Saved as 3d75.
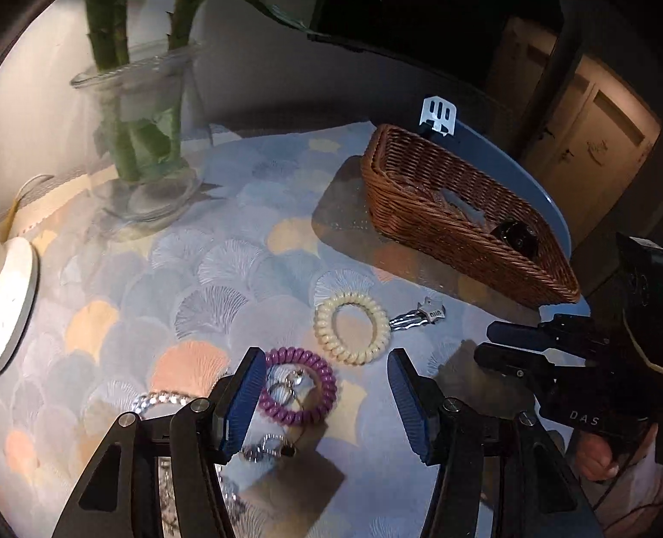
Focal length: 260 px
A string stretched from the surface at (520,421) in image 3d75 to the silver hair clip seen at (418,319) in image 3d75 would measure 150 mm.
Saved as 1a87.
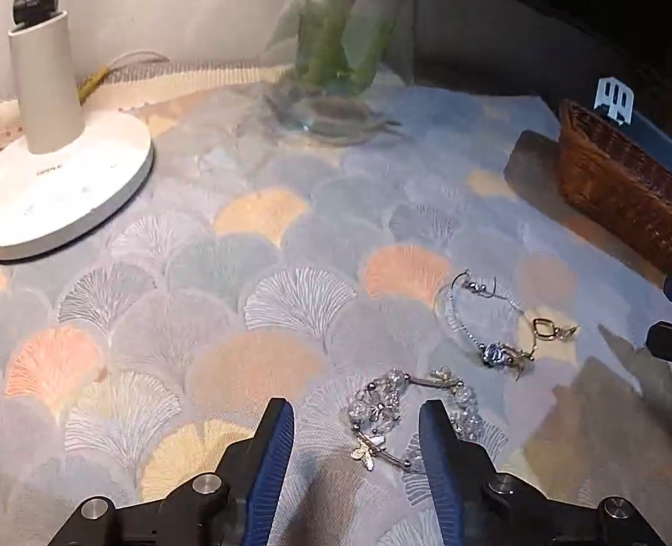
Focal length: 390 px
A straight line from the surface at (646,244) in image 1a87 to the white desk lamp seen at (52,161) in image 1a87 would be 506 mm long.
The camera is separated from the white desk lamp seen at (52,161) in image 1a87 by 222 mm.
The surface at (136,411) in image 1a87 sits 143 mm from the camera.
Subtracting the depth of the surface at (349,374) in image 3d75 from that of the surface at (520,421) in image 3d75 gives -113 mm.
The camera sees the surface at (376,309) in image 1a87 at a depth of 201 mm.
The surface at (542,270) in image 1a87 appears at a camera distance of 247 mm.
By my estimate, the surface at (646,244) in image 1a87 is 284 mm from the camera.
